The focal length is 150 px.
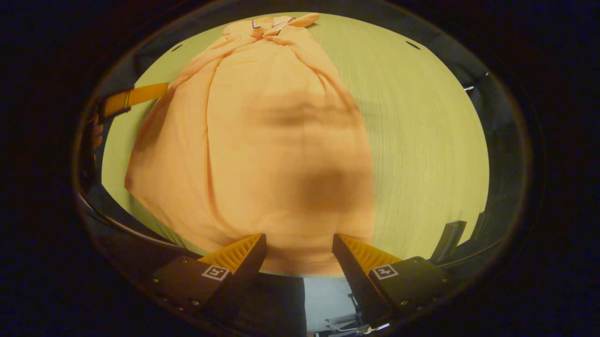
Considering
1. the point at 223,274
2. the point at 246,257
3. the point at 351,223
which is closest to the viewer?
the point at 223,274

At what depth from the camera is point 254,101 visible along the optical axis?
0.130 m

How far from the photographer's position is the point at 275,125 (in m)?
0.129

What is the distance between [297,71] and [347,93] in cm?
6.3

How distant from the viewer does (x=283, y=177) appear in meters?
0.126

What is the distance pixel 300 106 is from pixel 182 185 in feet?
0.506

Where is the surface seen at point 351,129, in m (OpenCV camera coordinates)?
(0.046, -0.044, 0.126)

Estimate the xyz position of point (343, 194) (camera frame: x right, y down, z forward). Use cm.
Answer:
(3.7, 2.1, 12.5)

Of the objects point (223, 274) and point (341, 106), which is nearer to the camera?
point (223, 274)

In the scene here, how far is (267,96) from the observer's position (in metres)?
0.130

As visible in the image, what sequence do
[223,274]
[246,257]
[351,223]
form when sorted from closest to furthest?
1. [223,274]
2. [246,257]
3. [351,223]

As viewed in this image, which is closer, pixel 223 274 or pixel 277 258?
pixel 223 274

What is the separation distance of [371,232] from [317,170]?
0.292ft

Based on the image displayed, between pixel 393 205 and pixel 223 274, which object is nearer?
pixel 223 274

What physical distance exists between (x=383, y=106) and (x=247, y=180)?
167mm

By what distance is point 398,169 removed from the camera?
0.420 feet

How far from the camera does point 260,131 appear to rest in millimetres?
128

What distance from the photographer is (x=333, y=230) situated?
126mm

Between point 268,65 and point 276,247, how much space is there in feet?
0.752

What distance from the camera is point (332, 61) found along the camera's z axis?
0.142m

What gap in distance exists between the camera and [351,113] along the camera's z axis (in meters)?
0.126

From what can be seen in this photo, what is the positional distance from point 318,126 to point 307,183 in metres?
0.058

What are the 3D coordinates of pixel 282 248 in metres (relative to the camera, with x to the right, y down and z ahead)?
(-0.018, 0.083, 0.126)
